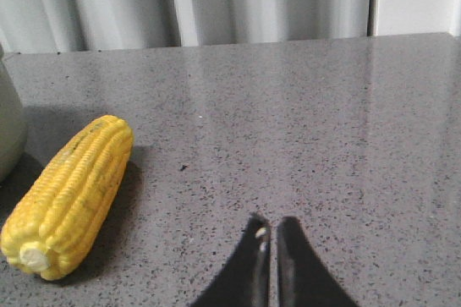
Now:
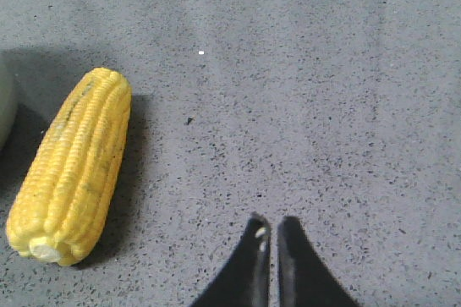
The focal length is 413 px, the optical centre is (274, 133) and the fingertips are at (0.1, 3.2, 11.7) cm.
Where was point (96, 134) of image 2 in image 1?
[98, 162]
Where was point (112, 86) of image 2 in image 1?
[118, 129]
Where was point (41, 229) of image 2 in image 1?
[36, 232]
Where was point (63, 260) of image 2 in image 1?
[48, 271]
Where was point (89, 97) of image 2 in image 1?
[96, 134]
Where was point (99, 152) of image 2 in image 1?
[98, 177]
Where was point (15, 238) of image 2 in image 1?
[9, 240]
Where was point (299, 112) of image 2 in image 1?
[285, 165]
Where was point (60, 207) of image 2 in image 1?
[57, 214]
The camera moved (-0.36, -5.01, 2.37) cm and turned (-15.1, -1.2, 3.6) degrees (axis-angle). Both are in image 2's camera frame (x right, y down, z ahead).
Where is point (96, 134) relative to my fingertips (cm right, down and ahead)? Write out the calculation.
Same point in image 1: (98, 162)
Lens distortion: small
With the camera's turn undone = (98, 162) rotated by (15.1, 1.2, -3.6) degrees = (105, 63)
Parallax in y = 63 − 134 = -71 px
Pixels from centre = 63 − 133 = -70 px
Depth = (focal length × move down − pixels from centre × move ahead) ÷ parallax = (413 × (-5.01) − (-70) × 2.37) ÷ (-71) = (-2069.13 − (-165.9)) ÷ (-71) = -1903.23 ÷ (-71) = 26.8 cm
Right of the camera ≈ -11.4 cm
Down from the camera ≈ 0.1 cm
Offset = (right, down, depth) − fingertips = (-11.4, 0.1, 26.8) − (0.1, 3.2, 11.7) = (-11.5, -3.1, 15.1) cm
Between the fingers? no
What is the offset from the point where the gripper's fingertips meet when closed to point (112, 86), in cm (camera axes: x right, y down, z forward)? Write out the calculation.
Same point in image 1: (118, 129)
Lens distortion: small
With the camera's turn undone = (118, 129) rotated by (15.1, 1.2, -3.6) degrees = (119, 28)
Parallax in y = 28 − 86 = -58 px
Pixels from centre = 28 − 133 = -105 px
Depth = (focal length × move down − pixels from centre × move ahead) ÷ parallax = (413 × (-5.01) − (-105) × 2.37) ÷ (-58) = (-2069.13 − (-248.85)) ÷ (-58) = -1820.28 ÷ (-58) = 31.4 cm
Right of the camera = (x − centre x) × depth ÷ focal length = (112 − 274) × 31.4 ÷ 413 = -12.3 cm
Down from the camera = (y − centre y) × depth ÷ focal length = (86 − 133) × 31.4 ÷ 413 = -3.6 cm
Offset = (right, down, depth) − fingertips = (-12.3, -3.6, 31.4) − (0.1, 3.2, 11.7) = (-12.4, -6.8, 19.7) cm
Between the fingers? no
